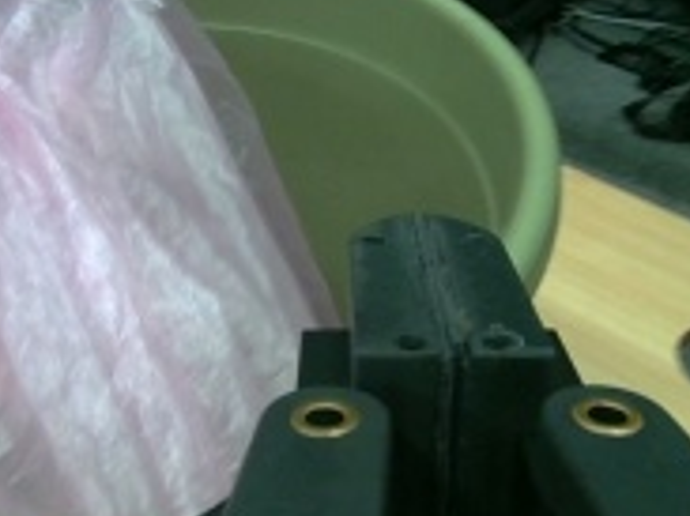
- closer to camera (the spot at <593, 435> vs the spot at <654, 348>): the spot at <593, 435>
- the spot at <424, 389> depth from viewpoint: 8.0 cm
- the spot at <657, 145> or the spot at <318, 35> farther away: the spot at <657, 145>
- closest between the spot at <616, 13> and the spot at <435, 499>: the spot at <435, 499>
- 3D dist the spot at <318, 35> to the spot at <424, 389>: 21.0 cm
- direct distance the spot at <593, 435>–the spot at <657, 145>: 162.2 cm
